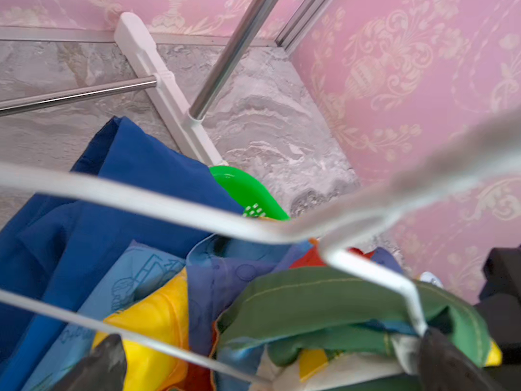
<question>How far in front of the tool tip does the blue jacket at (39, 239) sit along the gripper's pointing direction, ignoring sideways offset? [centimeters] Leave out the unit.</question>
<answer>10.6</answer>
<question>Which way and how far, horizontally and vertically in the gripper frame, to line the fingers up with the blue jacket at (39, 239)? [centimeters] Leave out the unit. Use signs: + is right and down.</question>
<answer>[-15.3, 5.0]</answer>
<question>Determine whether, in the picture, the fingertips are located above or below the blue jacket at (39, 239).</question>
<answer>below</answer>
